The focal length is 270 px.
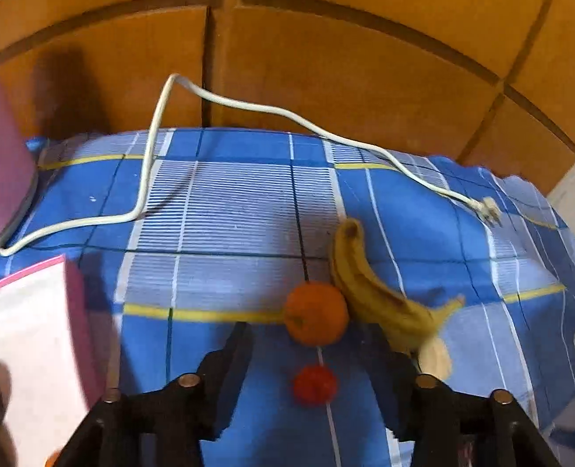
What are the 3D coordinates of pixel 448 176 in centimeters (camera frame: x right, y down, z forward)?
(22.5, -8.6, 33.1)

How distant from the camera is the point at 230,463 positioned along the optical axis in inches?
4.24

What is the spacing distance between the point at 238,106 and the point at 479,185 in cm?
36.9

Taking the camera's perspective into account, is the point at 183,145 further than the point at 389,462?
Yes

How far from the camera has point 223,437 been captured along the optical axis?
0.385 feet

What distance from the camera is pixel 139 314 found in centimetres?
15.1

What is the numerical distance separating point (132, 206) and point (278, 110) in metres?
0.16

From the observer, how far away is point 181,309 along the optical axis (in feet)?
0.53

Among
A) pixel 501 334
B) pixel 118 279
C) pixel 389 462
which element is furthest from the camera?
pixel 501 334

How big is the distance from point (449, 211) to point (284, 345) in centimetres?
21.9

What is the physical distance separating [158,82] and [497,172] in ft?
1.85

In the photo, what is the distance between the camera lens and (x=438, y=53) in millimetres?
240

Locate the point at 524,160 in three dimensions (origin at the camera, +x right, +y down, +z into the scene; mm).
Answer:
(462, -160, 371)

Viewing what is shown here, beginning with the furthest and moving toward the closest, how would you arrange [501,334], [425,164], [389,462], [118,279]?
1. [425,164]
2. [501,334]
3. [118,279]
4. [389,462]

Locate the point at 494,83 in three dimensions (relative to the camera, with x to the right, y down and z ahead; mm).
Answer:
(286, -227, 259)

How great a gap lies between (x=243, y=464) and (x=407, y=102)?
39.8cm

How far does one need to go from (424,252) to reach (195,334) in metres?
0.21

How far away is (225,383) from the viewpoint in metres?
0.07

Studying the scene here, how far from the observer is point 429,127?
12.96 inches

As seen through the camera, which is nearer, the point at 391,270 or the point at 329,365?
the point at 329,365

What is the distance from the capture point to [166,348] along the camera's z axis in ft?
0.47

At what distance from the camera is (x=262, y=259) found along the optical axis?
0.20 m

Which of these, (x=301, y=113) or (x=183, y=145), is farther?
(x=301, y=113)
